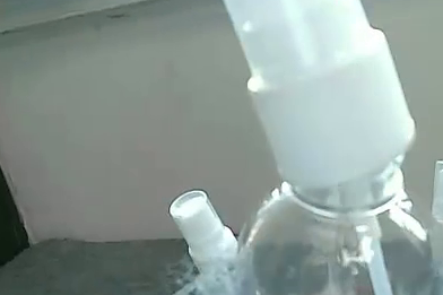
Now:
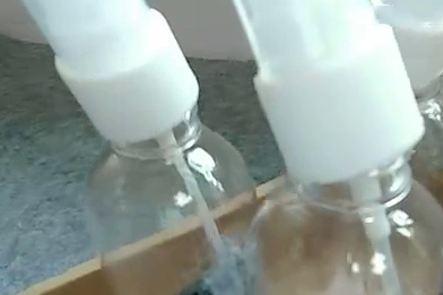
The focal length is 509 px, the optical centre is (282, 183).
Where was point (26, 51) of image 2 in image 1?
[96, 248]
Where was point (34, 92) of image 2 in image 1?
[109, 276]
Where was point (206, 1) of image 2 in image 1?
[224, 194]
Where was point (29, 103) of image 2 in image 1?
[108, 284]
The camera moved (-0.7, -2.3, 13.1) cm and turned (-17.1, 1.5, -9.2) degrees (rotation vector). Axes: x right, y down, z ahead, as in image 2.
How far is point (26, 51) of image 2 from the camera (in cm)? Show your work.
Same point in image 1: (96, 248)
Lens distortion: small
Without the rotation = (96, 248) rotated by (17.1, -1.5, 9.2) degrees = (82, 63)
Disparity in x = 82 - 26 = 56 px
Pixels from centre = 82 - 282 = -200 px
Depth = (focal length * move right - pixels from centre * move ahead) / disparity = (509 * (-0.7) - (-200) * 13.1) / 56 = (-356.3 - (-2620)) / 56 = 2263.7 / 56 = 40.4 cm
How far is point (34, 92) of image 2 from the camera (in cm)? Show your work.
Same point in image 1: (109, 276)
Lens distortion: small
Without the rotation = (109, 276) rotated by (17.1, -1.5, 9.2) degrees = (94, 93)
Disparity in x = 94 - 34 = 60 px
Pixels from centre = 94 - 282 = -188 px
Depth = (focal length * move right - pixels from centre * move ahead) / disparity = (509 * (-0.7) - (-188) * 13.1) / 60 = (-356.3 - (-2462.8)) / 60 = 2106.5 / 60 = 35.1 cm
